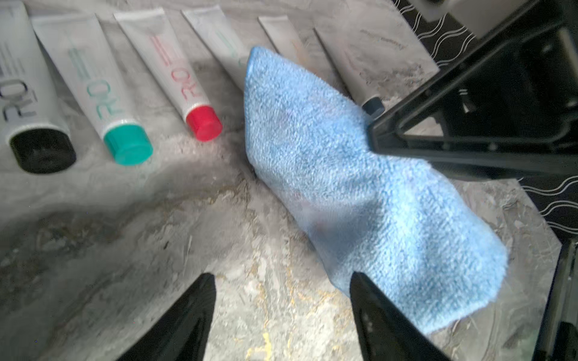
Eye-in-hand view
Query: Sorting the dark-blue-capped tube near [343, 53] and the red-capped tube near [174, 68] by pixel x in descending order, which comes first, the dark-blue-capped tube near [343, 53] or the red-capped tube near [174, 68]?
Result: the dark-blue-capped tube
Query: Someone named the side of the dark-blue-capped tube near [343, 53] that the red-capped tube near [174, 68] is on and got it right. Which side did they name, right or left?
Result: left
